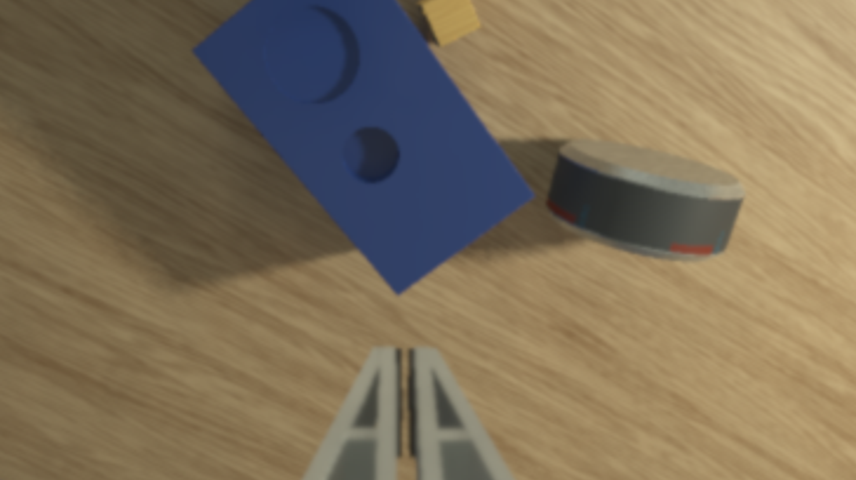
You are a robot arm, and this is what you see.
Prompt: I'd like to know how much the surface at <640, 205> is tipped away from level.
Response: 23°.

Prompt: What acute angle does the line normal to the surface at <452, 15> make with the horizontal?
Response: 90°.

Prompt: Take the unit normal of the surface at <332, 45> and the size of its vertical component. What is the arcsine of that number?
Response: 90°.

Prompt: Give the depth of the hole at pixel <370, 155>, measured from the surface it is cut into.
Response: 0.01m.

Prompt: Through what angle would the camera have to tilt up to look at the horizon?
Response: 70°.

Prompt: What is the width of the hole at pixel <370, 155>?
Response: 0.02m.

